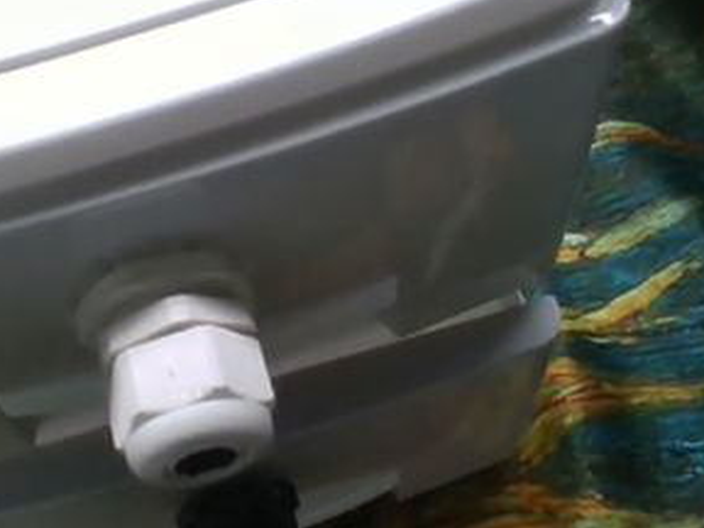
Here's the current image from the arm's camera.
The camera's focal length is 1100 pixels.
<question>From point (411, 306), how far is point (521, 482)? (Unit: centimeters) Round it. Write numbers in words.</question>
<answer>Twelve centimetres</answer>
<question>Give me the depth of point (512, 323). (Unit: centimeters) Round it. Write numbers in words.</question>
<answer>Twenty-seven centimetres</answer>
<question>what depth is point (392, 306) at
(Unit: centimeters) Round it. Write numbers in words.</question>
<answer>Twenty-four centimetres</answer>
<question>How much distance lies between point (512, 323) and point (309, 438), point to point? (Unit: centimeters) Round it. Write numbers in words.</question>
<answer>Six centimetres</answer>
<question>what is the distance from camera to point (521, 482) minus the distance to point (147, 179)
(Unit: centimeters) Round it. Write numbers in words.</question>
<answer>Seventeen centimetres</answer>
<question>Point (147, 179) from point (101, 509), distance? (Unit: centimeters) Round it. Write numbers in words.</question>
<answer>Twelve centimetres</answer>
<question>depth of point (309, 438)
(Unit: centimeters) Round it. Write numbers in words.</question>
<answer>Twenty-six centimetres</answer>
